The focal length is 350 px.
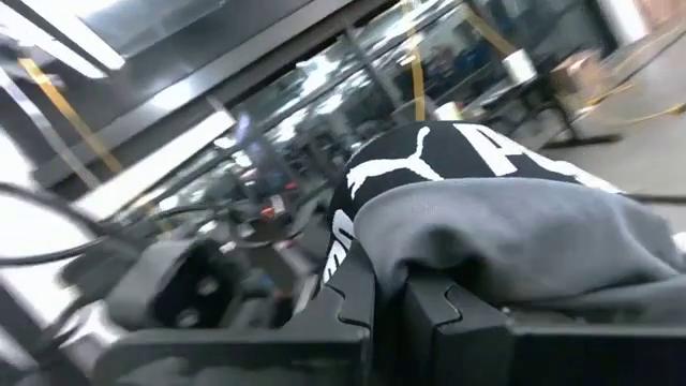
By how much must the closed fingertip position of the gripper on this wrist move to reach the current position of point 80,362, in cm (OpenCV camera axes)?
(-43.7, 25.1, 43.6)

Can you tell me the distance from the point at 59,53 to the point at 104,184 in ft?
6.177

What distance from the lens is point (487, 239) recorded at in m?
0.083

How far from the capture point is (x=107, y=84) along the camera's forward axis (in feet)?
10.794

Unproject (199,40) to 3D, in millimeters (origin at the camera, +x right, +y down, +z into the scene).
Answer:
(-1469, -1497, 3377)

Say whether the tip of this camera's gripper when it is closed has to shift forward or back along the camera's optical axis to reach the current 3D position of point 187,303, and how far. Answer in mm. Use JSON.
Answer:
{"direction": "forward", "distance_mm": 61}

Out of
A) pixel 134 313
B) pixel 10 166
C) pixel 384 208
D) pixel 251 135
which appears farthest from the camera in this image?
pixel 10 166

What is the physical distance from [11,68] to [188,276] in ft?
13.667

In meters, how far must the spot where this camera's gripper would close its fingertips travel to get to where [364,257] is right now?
0.021

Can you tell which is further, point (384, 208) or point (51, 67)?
point (51, 67)

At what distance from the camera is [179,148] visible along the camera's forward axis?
355.6 centimetres

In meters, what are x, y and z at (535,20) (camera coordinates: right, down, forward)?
(2.255, -2.091, 4.179)

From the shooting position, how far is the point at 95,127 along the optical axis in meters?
3.317

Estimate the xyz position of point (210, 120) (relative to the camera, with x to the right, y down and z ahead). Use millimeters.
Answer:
(-1440, -749, 3581)

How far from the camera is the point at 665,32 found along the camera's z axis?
151.57 inches

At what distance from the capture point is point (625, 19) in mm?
4081

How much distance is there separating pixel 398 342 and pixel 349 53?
13.040 ft

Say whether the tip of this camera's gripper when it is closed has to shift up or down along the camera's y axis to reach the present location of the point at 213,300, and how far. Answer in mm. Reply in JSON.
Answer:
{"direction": "down", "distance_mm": 39}

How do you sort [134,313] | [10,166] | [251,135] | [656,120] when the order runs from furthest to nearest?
1. [10,166]
2. [656,120]
3. [251,135]
4. [134,313]

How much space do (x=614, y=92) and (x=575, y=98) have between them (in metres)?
0.350

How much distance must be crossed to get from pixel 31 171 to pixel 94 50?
2.098 m

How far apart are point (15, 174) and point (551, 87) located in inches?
193.50

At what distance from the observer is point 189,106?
3.525 m

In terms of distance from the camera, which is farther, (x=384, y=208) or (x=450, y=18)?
(x=450, y=18)

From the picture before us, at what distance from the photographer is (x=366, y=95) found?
3.787 metres

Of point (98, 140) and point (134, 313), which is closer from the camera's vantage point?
point (134, 313)

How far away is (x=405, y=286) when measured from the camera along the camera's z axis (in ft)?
0.249
